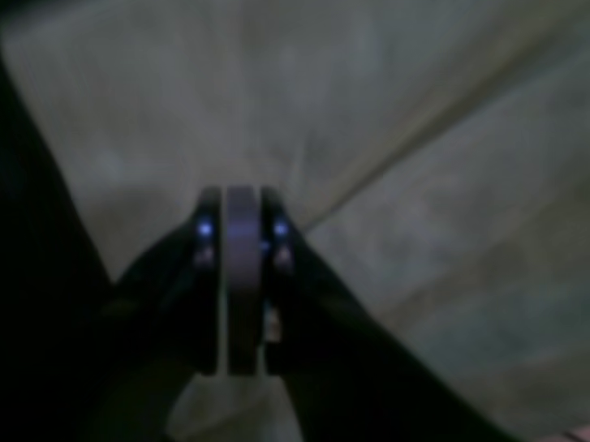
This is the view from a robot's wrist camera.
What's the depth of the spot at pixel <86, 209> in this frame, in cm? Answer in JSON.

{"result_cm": 13.2}

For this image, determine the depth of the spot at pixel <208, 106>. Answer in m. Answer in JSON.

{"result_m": 0.132}

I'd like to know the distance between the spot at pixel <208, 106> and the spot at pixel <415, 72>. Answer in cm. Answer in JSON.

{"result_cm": 6.2}

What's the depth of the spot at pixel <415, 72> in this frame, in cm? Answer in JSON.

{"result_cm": 13.8}

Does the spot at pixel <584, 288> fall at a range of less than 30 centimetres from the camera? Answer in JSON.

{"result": true}

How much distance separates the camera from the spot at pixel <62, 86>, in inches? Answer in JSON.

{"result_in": 5.0}

